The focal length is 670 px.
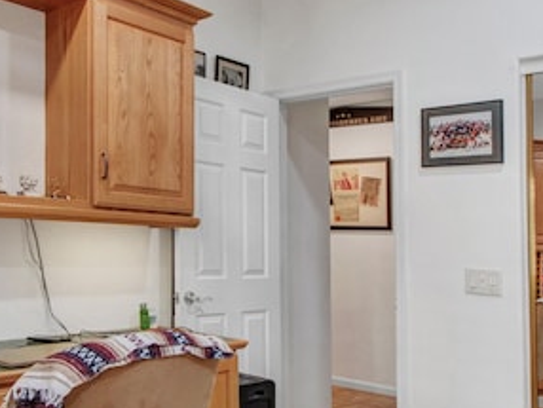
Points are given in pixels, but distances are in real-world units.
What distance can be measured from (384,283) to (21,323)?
3.39 meters

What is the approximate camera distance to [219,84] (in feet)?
12.0

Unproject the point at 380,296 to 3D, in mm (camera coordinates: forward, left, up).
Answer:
(5573, -905, -769)

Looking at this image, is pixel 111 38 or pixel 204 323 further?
pixel 204 323

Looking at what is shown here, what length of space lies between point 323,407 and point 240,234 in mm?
1524

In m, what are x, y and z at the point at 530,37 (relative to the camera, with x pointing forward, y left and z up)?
(3.11, -1.21, 0.78)

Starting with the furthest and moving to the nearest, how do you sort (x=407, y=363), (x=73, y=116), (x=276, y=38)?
(x=276, y=38) > (x=407, y=363) > (x=73, y=116)

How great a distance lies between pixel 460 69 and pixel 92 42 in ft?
5.84

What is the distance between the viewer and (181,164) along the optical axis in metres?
3.11

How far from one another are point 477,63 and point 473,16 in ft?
0.78

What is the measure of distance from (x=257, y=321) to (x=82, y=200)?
1.43 meters

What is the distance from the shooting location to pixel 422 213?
3428 millimetres

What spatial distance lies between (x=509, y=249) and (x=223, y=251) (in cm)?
146

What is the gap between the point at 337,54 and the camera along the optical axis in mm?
3796

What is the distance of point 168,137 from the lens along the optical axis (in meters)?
3.05

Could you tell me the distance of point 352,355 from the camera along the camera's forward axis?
5694mm

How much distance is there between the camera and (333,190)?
19.7ft

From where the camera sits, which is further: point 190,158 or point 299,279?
point 299,279

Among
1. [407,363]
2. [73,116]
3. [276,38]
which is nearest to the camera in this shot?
[73,116]

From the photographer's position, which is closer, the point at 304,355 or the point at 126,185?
the point at 126,185

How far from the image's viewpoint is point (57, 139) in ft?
9.48

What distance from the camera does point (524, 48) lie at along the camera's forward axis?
3126 mm

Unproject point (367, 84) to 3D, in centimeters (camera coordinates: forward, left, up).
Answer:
(366, -53, 66)
